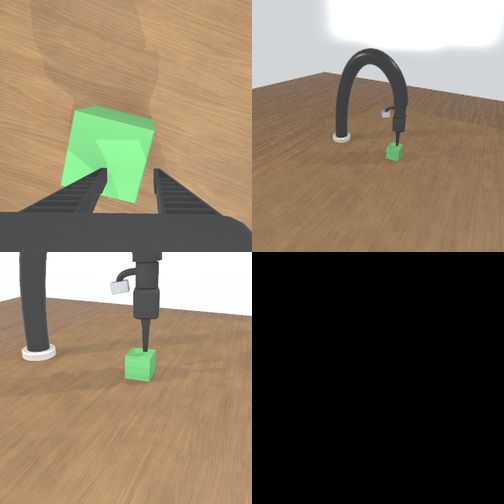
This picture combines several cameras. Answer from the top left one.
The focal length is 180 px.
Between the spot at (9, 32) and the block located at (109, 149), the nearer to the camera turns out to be the block located at (109, 149).
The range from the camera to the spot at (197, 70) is 0.169 metres.
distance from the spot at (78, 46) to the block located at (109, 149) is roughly 0.107 metres
